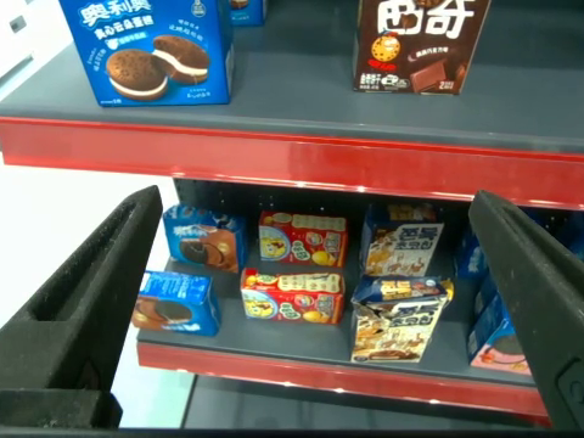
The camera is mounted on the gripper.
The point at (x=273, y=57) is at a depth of 16 in.
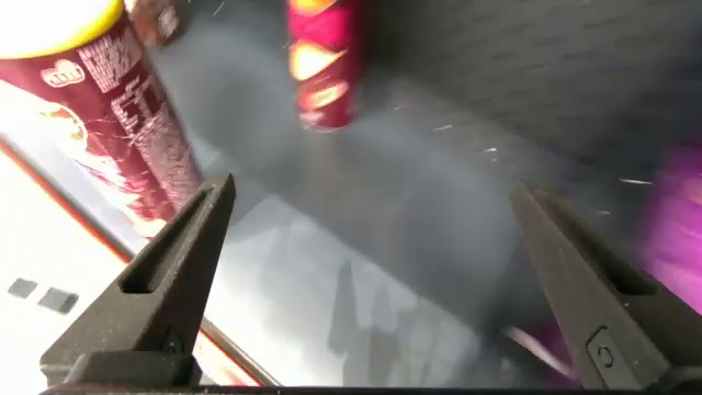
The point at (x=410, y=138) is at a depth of 16 in.
